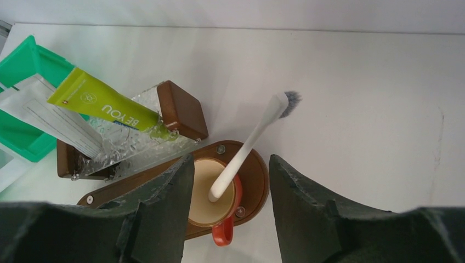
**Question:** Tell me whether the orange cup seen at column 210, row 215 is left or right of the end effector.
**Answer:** Left

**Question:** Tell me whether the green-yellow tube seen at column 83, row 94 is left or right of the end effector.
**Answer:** Left

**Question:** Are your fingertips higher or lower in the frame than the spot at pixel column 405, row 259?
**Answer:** Higher

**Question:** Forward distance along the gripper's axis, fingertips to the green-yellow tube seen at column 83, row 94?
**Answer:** Roughly 3.3 inches

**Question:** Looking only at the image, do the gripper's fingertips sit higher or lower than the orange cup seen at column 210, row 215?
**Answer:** Higher

